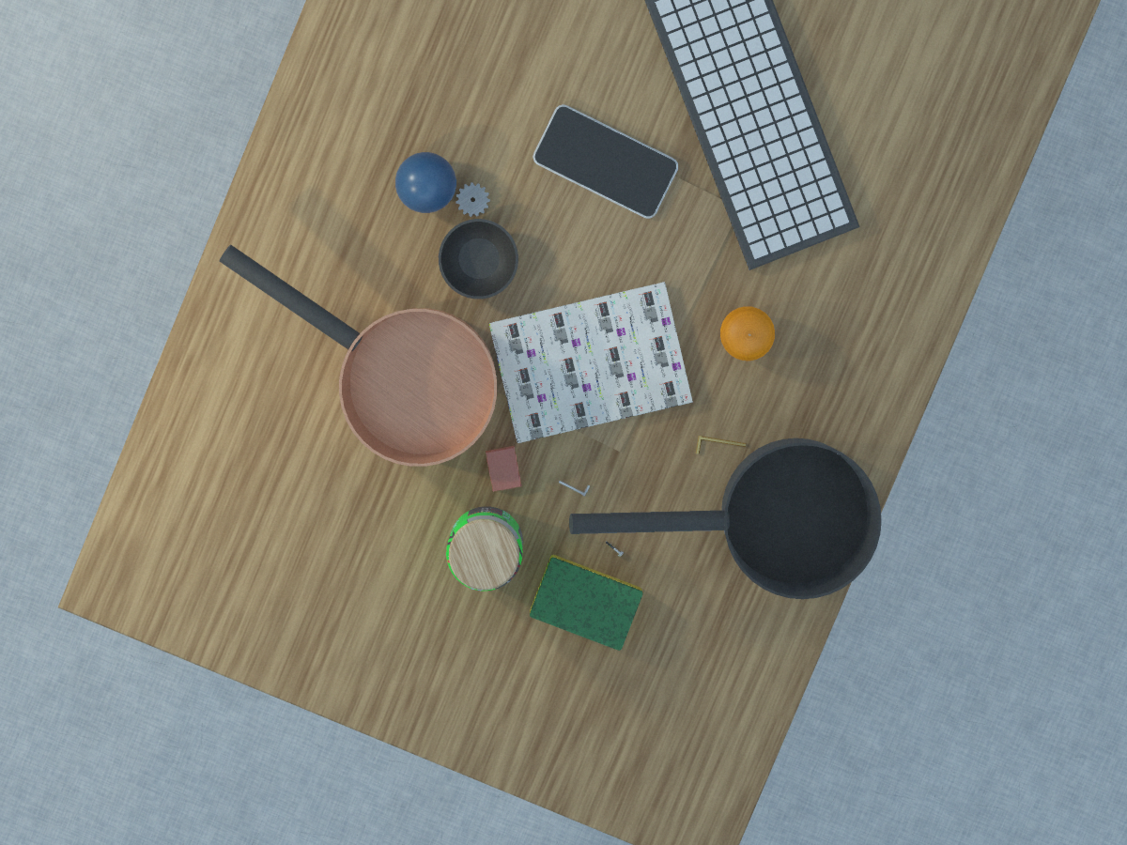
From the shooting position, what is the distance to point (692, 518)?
3.172 meters

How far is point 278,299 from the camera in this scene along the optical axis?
3.145 metres

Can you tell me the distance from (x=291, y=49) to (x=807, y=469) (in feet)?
2.405

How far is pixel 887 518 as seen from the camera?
404.8 centimetres

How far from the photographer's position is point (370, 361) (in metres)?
3.253

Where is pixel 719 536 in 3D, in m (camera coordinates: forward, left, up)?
(3.275, -0.174, -0.127)

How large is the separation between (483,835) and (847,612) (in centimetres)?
59.0

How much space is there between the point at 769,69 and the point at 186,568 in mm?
847

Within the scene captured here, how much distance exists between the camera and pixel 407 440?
128.33 inches

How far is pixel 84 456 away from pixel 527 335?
1.015 metres

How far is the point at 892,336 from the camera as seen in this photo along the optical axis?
3.259m

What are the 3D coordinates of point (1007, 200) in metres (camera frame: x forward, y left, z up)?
(3.249, -0.489, 0.245)

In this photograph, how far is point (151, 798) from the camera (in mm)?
4073

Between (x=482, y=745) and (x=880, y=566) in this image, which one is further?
(x=880, y=566)

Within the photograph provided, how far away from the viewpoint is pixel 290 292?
314.2 centimetres

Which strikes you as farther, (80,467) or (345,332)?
(80,467)

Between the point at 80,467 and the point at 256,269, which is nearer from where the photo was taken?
the point at 256,269
